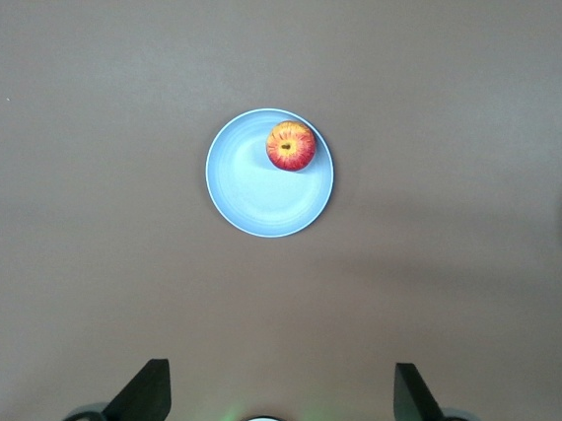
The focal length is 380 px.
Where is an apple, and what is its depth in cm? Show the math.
Pixel: (291, 145)
Opposite edges: (290, 120), (290, 170)
Apparent size = 170 - 120 = 50 px
Real size ≈ 7.0 cm
Distance = focal length × real size / apparent size = 380 × 7.0 / 50 = 53.2 cm
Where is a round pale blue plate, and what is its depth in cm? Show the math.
Pixel: (267, 201)
Opposite edges: (269, 108), (269, 237)
Apparent size = 237 - 108 = 129 px
Real size ≈ 19.9 cm
Distance = focal length × real size / apparent size = 380 × 19.9 / 129 = 58.6 cm
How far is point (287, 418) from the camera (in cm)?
74.2
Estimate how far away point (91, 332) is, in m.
0.701
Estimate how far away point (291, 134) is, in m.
0.543
